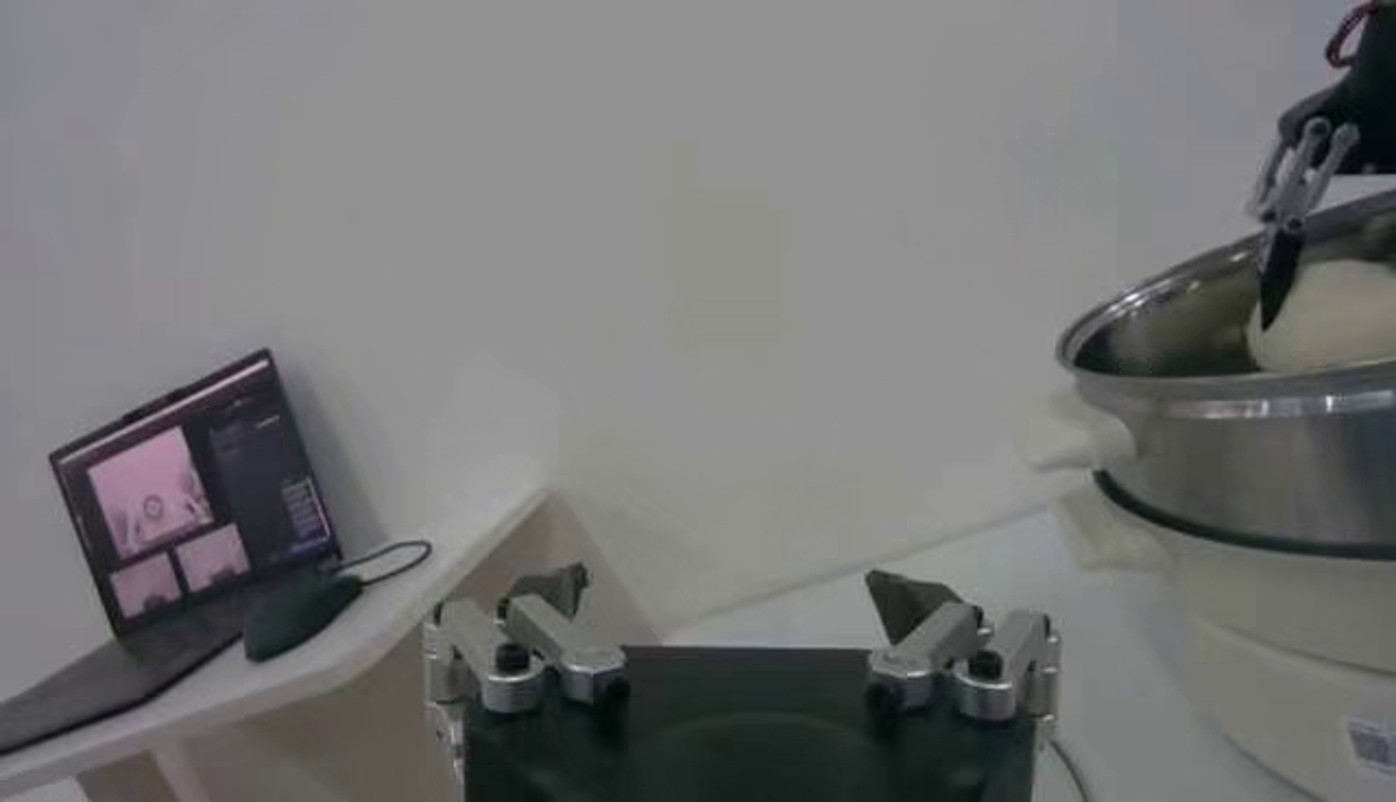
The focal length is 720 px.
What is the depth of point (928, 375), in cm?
69.5
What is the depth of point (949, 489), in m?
0.71
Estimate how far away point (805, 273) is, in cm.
69.7
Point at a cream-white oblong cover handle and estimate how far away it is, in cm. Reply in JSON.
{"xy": [1074, 439], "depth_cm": 34.7}
